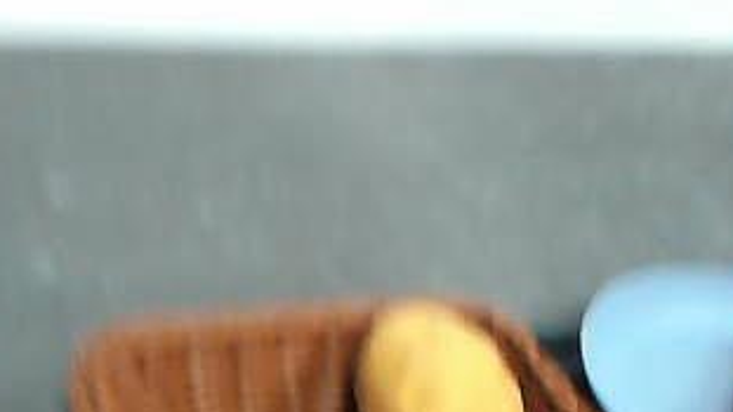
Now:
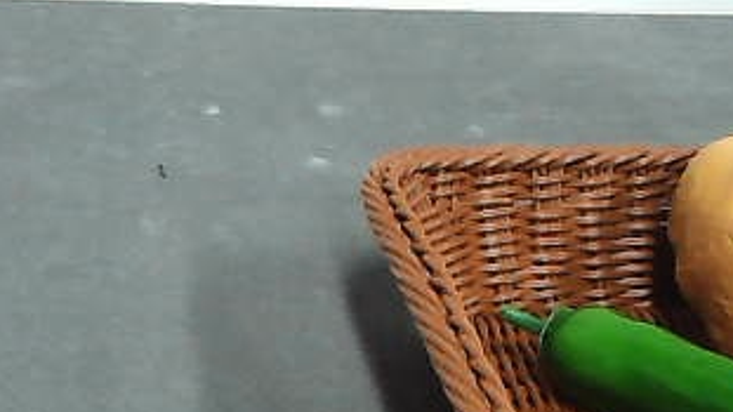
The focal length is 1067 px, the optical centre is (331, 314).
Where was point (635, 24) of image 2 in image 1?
[365, 65]
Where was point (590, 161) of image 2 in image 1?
[289, 333]
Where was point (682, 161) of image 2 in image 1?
[369, 322]
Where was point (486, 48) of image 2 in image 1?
[221, 100]
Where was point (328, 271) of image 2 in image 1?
out of view
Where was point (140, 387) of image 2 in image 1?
out of view
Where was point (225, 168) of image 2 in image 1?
out of view
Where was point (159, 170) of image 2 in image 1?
out of view
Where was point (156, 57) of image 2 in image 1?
out of view
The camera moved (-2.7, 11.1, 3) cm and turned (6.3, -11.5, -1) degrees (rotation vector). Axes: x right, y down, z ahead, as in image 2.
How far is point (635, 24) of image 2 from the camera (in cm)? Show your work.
Same point in image 1: (365, 65)
Lens distortion: small
Without the rotation = (365, 65) rotated by (-6.3, 11.5, 1) degrees = (585, 184)
Parallax in y = 184 - 24 = 160 px
Pixels from centre = 184 - 314 = -130 px
Depth = (focal length × move down - pixels from centre × move ahead) / parallax = (1067 × 11.1 - (-130) × 3) / 160 = (11843.7 - (-390)) / 160 = 12233.7 / 160 = 76.5 cm
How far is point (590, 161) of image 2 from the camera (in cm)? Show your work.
Same point in image 1: (289, 333)
Lens distortion: small
Without the rotation = (289, 333) rotated by (-6.3, 11.5, 1) degrees = (504, 454)
Parallax in y = 454 - 161 = 293 px
Pixels from centre = 454 - 314 = 140 px
Depth = (focal length × move down - pixels from centre × move ahead) / parallax = (1067 × 11.1 - 140 × 3) / 293 = (11843.7 - 420) / 293 = 11423.7 / 293 = 39.0 cm
